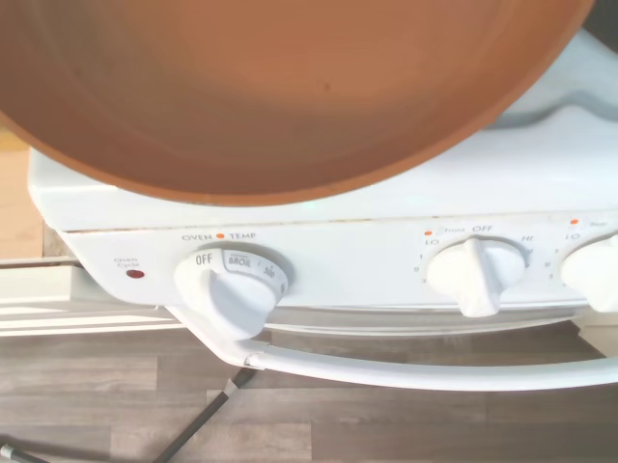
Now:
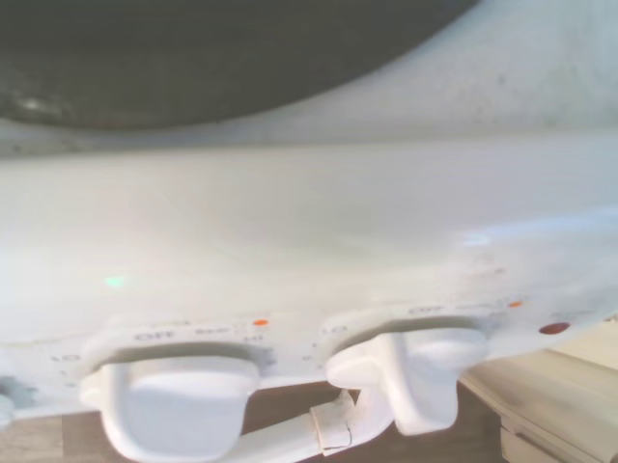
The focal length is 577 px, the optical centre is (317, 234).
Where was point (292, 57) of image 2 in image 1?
out of view
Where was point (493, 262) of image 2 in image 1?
out of view
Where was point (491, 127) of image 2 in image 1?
out of view
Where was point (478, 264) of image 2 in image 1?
out of view
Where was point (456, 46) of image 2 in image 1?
out of view
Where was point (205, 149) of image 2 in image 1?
out of view
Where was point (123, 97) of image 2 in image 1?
out of view
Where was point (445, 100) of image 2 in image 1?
out of view
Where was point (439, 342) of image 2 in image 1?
out of view
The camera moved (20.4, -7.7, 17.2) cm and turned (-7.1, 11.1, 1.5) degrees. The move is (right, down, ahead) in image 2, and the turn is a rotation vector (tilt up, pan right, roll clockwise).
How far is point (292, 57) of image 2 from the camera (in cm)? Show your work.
Same point in image 1: out of view, so can't triangulate
Depth by eye ≈ 12.0 cm
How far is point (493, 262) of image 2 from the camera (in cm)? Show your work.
Same point in image 1: out of view, so can't triangulate
Depth by eye ≈ 13.3 cm
